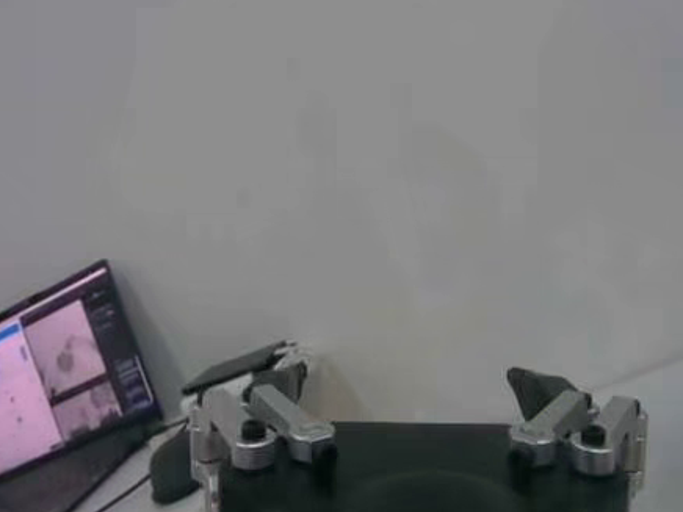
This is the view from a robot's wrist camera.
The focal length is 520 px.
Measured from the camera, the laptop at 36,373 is 33 inches away.
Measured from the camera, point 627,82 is 22 inches away.
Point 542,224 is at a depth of 25 inches.
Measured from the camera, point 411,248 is 26 inches away.
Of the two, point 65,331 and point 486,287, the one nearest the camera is point 486,287.
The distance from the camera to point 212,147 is 28 inches.
